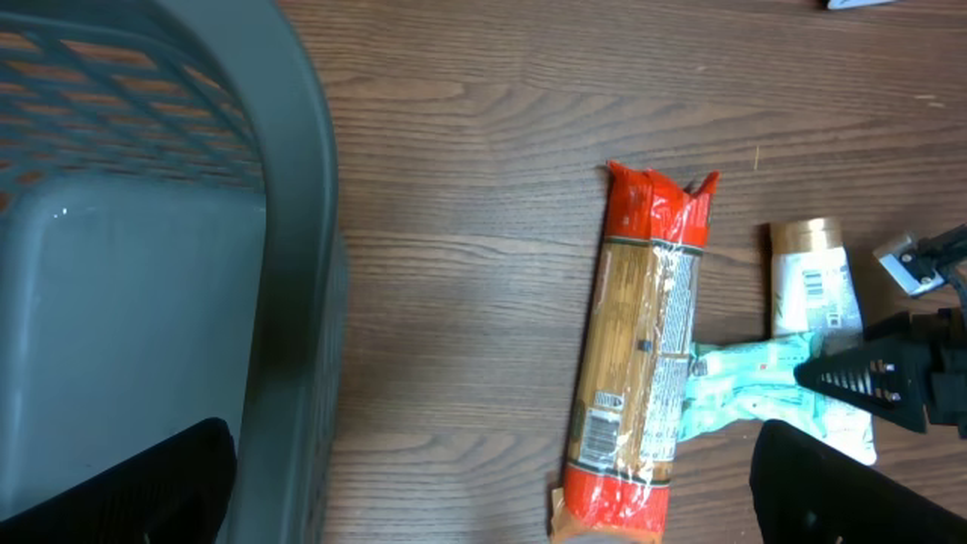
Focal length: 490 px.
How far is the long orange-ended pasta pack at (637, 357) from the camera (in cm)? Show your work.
Actual span ≈ 7.8 cm
Edges: (585, 349), (688, 365)
Span in pixels = √((688 − 585)² + (365 − 349)²) = 104 px
Depth = focal length × actual span / span in pixels = 490 × 7.8 / 104 = 36.8 cm
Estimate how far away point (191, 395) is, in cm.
36.4
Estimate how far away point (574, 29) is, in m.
0.40
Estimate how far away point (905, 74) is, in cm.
42.6
